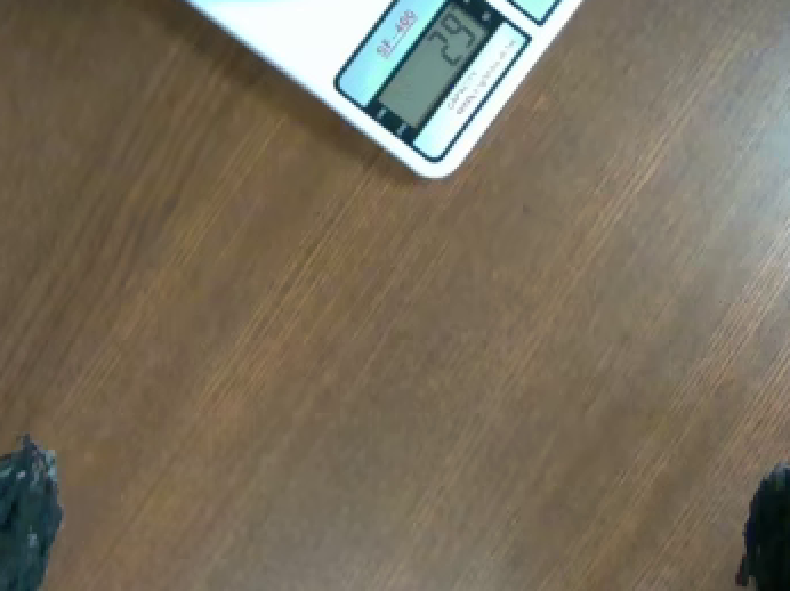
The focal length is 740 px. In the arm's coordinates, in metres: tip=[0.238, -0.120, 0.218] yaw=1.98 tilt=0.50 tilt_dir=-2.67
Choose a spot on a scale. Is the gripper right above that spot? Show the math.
Scale: at (471, 26)
Going straight down, the gripper lands at: (429, 342)
Offset right in the image ≈ 0.016 m
Offset up in the image ≈ 0.134 m
Image right, in the arm's axes = (cos(yaw), sin(yaw)) = (cos(1.98), sin(1.98)) = (-0.398, 0.917)
Image up, in the arm's axes = (-sin(yaw), cos(yaw)) = (-0.917, -0.398)
Move = offset right · image right + offset up · image up = 0.016 · (-0.398, 0.917) + 0.134 · (-0.917, -0.398) = (-0.129, -0.039) m
Goal = tip + move = (0.238, -0.120) + (-0.129, -0.039) = (0.109, -0.159) m
Distance to move = √((-0.129)² + (-0.039)²) = 0.135 m
Lined up (within 0.02 m)? 0.135 ≥ 0.02, so no
